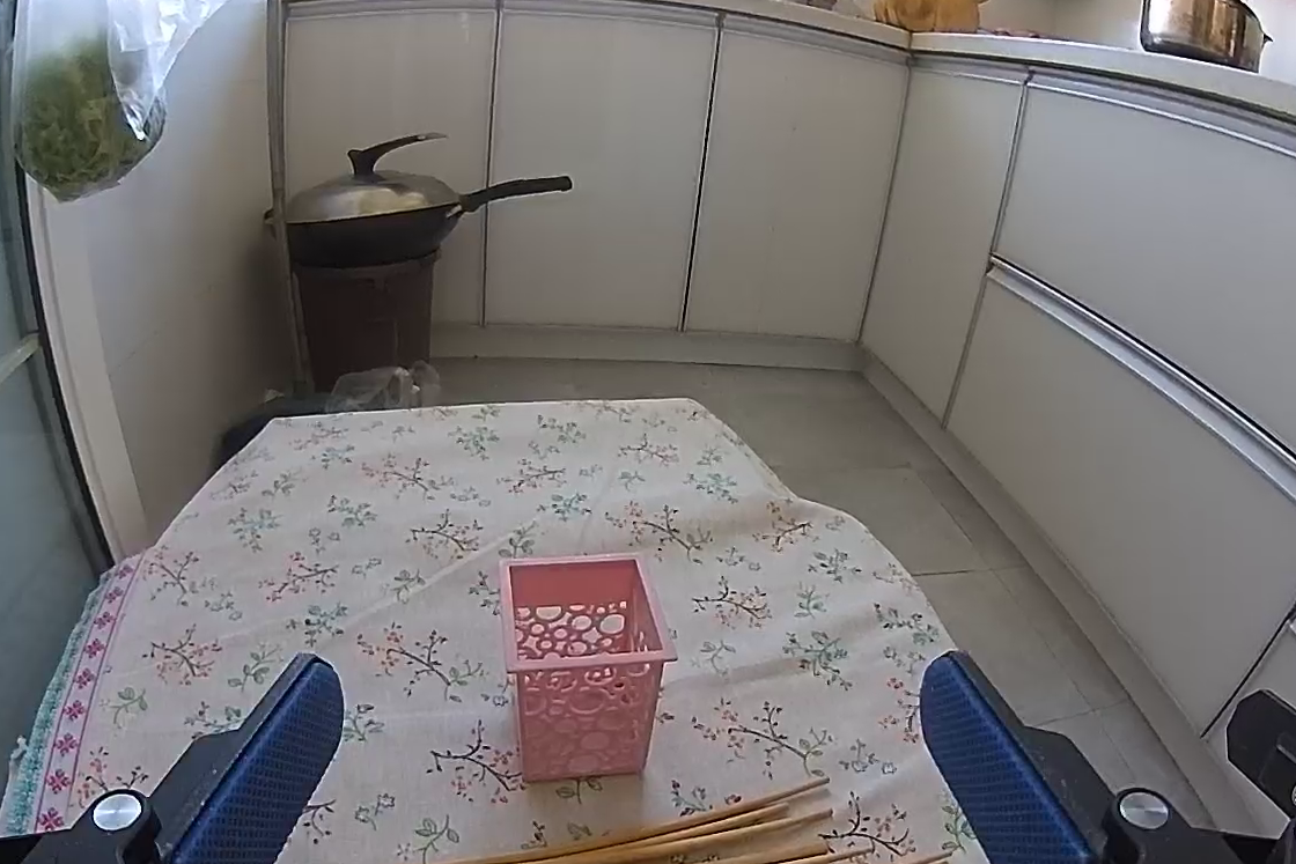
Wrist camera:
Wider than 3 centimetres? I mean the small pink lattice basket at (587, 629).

Yes

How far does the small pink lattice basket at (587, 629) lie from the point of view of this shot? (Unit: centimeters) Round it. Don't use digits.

Thirty-nine centimetres

